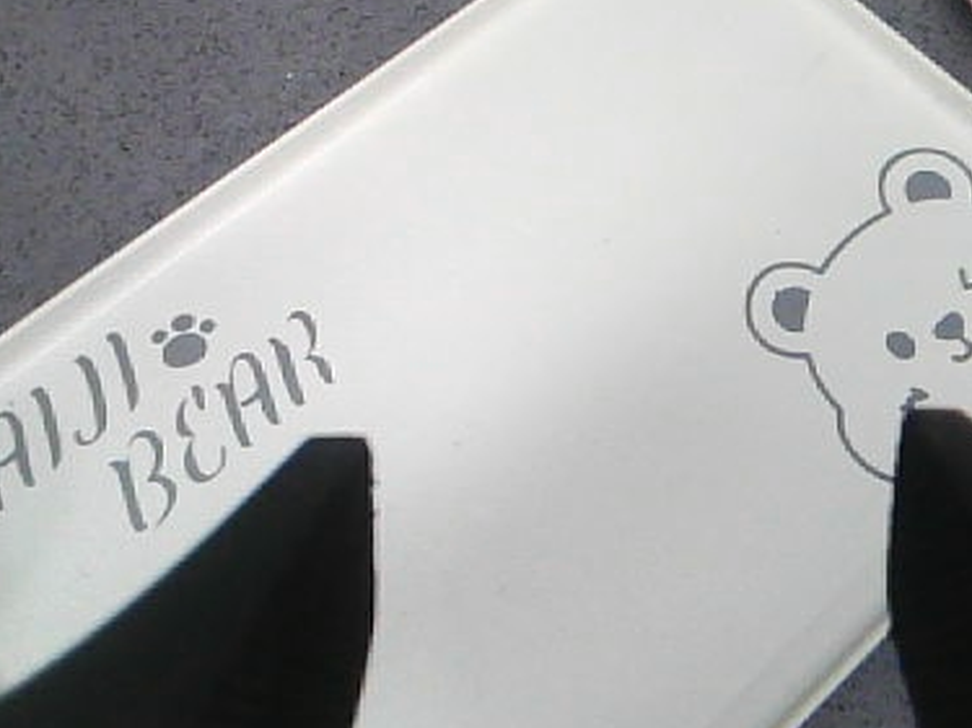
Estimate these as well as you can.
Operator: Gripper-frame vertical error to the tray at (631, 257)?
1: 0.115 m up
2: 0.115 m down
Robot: 2
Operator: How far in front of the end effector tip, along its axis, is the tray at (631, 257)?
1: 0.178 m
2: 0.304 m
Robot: 2
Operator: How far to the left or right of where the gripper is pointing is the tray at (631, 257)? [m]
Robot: 0.009 m right
